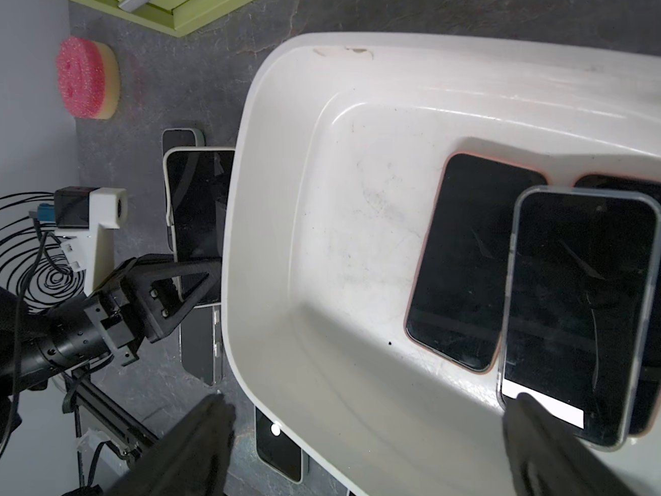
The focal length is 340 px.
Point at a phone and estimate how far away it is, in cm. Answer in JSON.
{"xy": [282, 454], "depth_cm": 37.9}
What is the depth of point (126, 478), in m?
0.065
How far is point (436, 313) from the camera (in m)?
0.268
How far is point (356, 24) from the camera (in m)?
0.291
